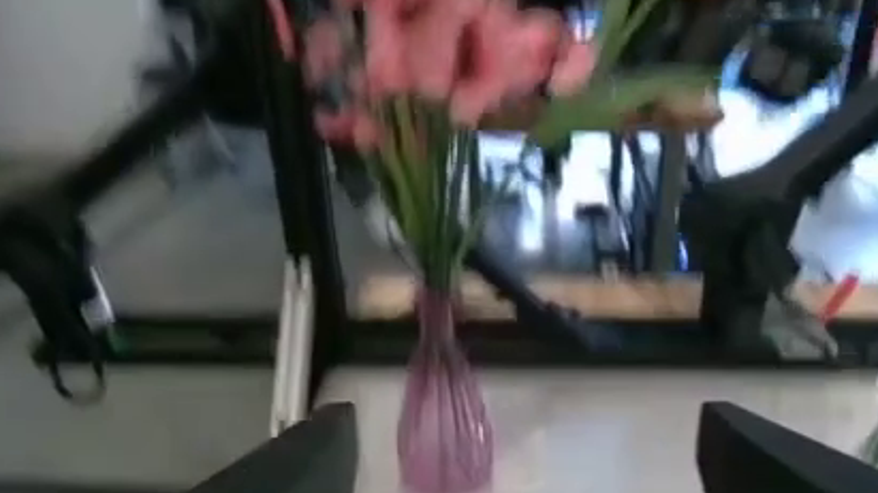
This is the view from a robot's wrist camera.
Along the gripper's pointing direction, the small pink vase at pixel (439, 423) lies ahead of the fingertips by 31.1 cm.
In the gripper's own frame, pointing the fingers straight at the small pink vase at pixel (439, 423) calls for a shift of 3.8 cm to the left and 17.1 cm down.
